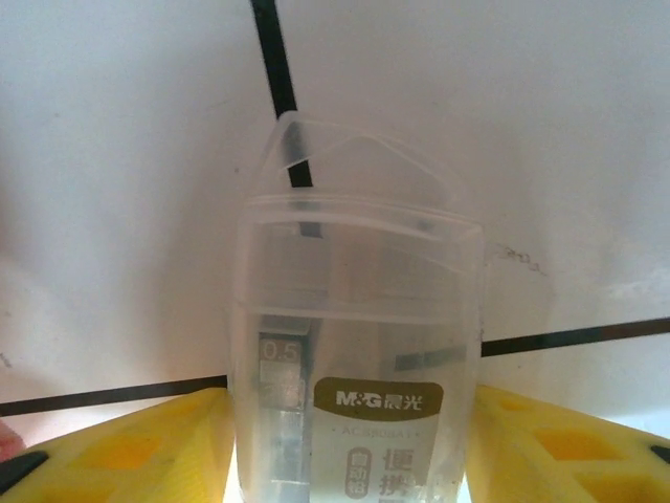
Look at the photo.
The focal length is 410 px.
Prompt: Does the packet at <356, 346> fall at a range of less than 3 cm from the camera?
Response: No.

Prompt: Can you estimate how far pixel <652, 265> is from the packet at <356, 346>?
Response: I get 5.9 cm.

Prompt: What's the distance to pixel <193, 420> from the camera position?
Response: Looks like 7.4 cm.

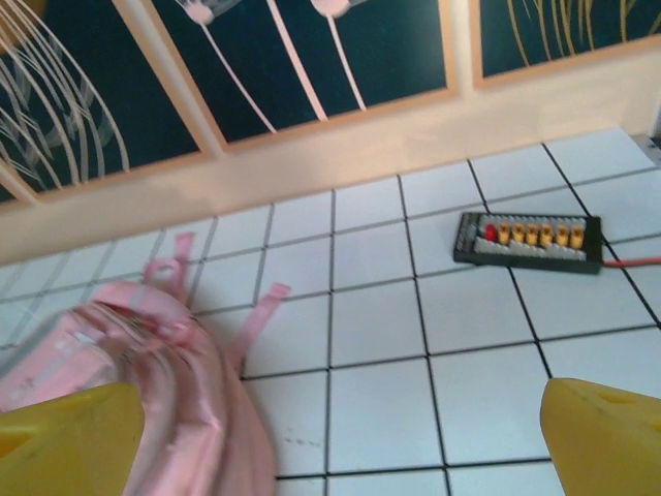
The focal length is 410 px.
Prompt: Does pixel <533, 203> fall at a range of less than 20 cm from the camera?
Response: No.

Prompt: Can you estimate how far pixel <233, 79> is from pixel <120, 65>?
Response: I get 14.3 cm.

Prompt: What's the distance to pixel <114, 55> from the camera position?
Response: Looks like 50.1 cm.

